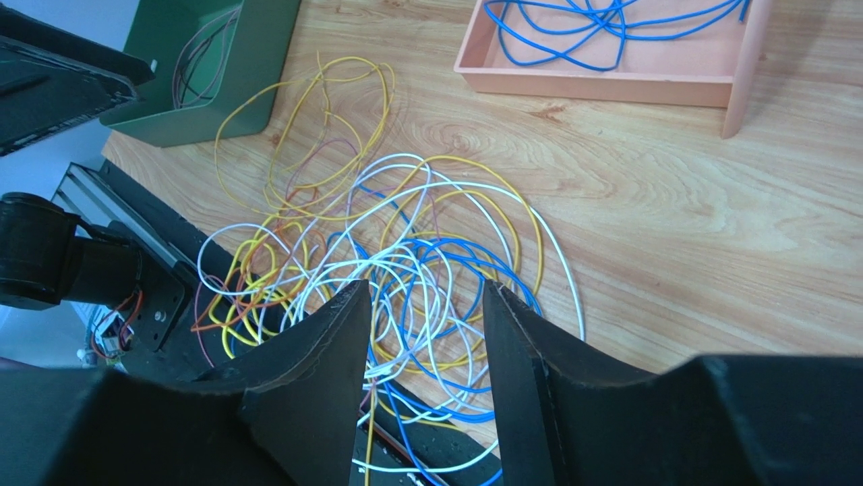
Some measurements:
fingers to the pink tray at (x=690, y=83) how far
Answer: 7.1in
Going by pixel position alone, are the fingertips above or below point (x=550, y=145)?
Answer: below
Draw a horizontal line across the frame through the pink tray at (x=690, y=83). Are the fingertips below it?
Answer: yes
